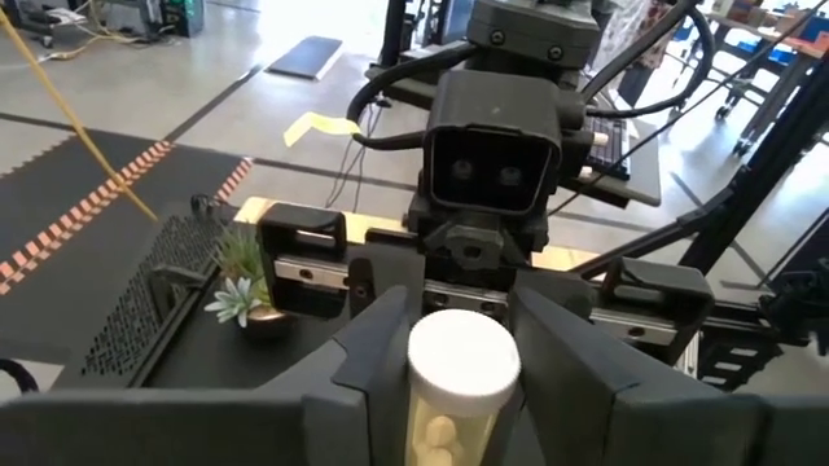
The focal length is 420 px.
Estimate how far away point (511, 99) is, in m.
0.152
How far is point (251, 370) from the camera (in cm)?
51.9
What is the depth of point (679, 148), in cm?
369.9
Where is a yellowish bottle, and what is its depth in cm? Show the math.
Position in the image: (464, 363)
Endpoints: (412, 387), (513, 389)
Apparent size = sqrt((513 - 412)^2 + (389 - 387)^2) = 101 px
Physical size: about 2.2 cm
Depth = focal length * physical size / apparent size = 420 * 2.2 / 101 = 9.1 cm
